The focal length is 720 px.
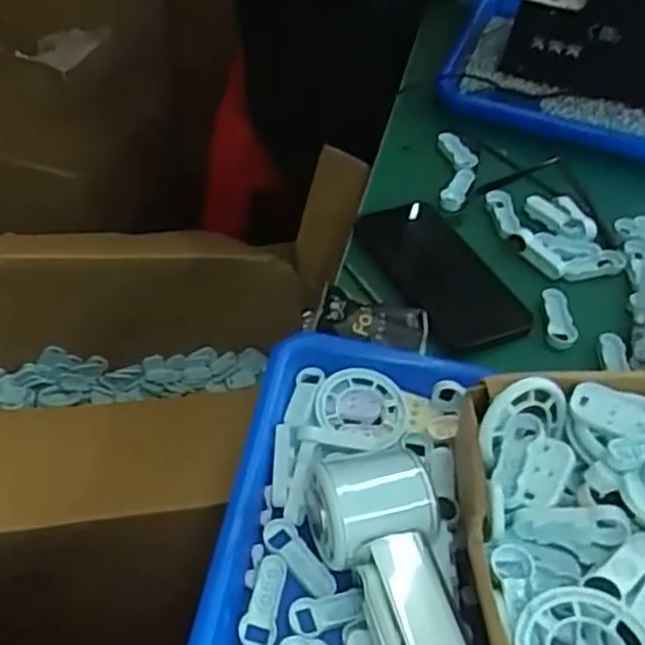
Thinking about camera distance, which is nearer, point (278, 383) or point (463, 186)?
point (278, 383)

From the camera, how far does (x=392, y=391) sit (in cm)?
47.6

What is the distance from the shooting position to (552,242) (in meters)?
0.59

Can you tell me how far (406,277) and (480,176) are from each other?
0.347 feet

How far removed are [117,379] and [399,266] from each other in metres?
0.49

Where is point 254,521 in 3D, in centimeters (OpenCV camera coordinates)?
(-4.0, 11.4, 41.1)

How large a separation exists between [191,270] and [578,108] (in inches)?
17.38

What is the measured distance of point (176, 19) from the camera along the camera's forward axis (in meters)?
1.18

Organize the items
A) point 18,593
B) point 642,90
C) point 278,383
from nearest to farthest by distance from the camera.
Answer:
point 278,383 < point 18,593 < point 642,90

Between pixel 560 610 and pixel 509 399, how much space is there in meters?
0.10

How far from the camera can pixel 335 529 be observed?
0.39 metres

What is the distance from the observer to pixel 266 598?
39.5 centimetres

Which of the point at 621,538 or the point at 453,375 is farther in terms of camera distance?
the point at 453,375

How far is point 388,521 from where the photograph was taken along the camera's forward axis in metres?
0.39

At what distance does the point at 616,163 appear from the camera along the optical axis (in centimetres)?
63.7

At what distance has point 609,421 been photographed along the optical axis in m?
0.40

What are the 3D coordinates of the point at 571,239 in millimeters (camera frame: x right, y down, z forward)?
(190, -65, 593)

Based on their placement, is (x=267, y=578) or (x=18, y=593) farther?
(x=18, y=593)

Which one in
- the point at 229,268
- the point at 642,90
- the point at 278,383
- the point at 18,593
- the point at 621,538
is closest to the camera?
the point at 621,538

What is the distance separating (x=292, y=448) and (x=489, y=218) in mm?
283

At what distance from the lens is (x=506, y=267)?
59.8 cm

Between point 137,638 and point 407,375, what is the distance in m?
0.32

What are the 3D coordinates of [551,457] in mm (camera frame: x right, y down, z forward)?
(114, 69, 389)
